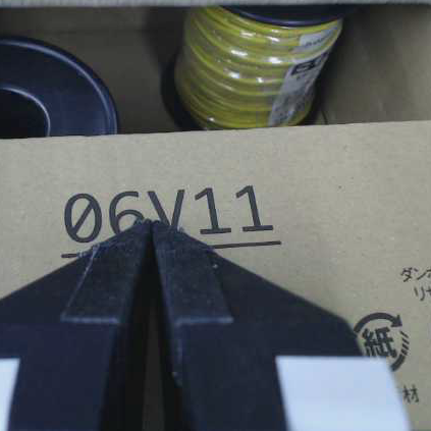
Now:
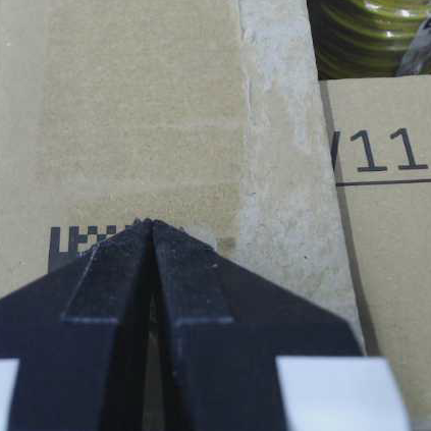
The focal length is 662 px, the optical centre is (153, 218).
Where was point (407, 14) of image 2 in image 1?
[273, 61]
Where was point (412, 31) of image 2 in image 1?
[280, 76]
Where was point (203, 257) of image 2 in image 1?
on the gripper
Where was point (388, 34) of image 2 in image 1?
[258, 79]
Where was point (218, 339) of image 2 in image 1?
on the gripper
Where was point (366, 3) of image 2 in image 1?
[233, 50]
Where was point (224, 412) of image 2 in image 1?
on the gripper
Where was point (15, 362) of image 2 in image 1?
on the gripper
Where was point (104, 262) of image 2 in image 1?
on the gripper
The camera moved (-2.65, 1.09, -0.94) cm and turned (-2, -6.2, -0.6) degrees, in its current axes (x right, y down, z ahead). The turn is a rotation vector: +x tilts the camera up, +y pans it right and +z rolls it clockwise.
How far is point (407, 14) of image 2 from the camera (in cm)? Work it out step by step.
Same point in image 1: (273, 61)
Lens distortion: small
Corrected for the turn = (273, 61) rotated by (2, 6.2, 0.6) degrees = (352, 34)
Parallax in x = 352 − 407 = -55 px
Pixels from centre = 352 − 153 = 199 px
Depth = (focal length × move right − pixels from centre × move ahead) ÷ parallax = (662 × (-2.65) − 199 × (-0.94)) ÷ (-55) = (-1754.3 − (-187.06)) ÷ (-55) = -1567.24 ÷ (-55) = 28.5 cm
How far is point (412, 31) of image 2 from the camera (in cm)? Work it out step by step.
Same point in image 1: (280, 76)
Lens distortion: small
Corrected for the turn = (280, 76) rotated by (2, 6.2, 0.6) degrees = (359, 49)
Parallax in x = 359 − 412 = -53 px
Pixels from centre = 359 − 153 = 206 px
Depth = (focal length × move right − pixels from centre × move ahead) ÷ parallax = (662 × (-2.65) − 206 × (-0.94)) ÷ (-53) = (-1754.3 − (-193.64)) ÷ (-53) = -1560.66 ÷ (-53) = 29.4 cm
